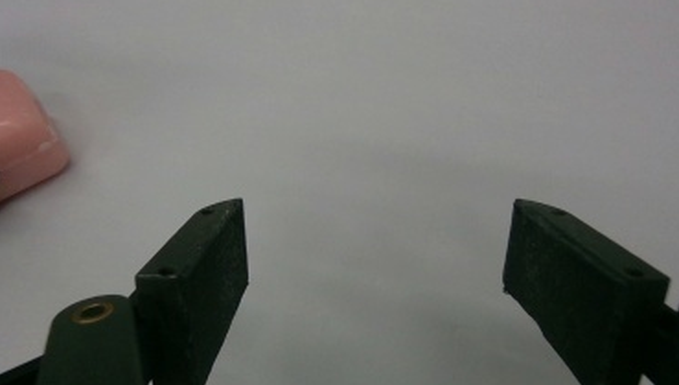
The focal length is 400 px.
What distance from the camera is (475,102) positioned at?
18.2cm

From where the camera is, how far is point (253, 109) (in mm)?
187

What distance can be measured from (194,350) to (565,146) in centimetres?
15.8

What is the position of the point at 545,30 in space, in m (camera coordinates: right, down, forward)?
(0.111, -0.087, 0.215)

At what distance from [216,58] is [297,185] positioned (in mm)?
102

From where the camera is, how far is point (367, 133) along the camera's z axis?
0.569 ft

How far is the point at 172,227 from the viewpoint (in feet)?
0.486

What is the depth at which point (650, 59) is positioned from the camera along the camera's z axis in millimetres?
195

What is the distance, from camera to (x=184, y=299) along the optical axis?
0.211 ft

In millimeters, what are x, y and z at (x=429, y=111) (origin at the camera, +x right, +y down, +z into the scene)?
(40, -36, 180)

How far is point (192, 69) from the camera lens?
8.25 inches

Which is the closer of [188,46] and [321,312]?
[321,312]

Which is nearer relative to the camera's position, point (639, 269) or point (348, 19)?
point (639, 269)

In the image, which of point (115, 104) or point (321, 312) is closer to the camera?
point (321, 312)

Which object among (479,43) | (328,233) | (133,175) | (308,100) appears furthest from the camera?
(479,43)

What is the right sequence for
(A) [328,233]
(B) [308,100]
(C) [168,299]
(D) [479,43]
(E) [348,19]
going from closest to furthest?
(C) [168,299]
(A) [328,233]
(B) [308,100]
(D) [479,43]
(E) [348,19]

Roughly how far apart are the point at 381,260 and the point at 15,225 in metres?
0.140

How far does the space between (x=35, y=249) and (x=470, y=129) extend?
0.576 ft

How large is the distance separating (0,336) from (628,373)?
168mm

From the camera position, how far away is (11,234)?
5.90 inches

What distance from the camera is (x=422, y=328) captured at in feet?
0.394

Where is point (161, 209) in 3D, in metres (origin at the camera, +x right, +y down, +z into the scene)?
(-0.069, 0.006, 0.154)

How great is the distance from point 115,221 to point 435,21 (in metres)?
0.192
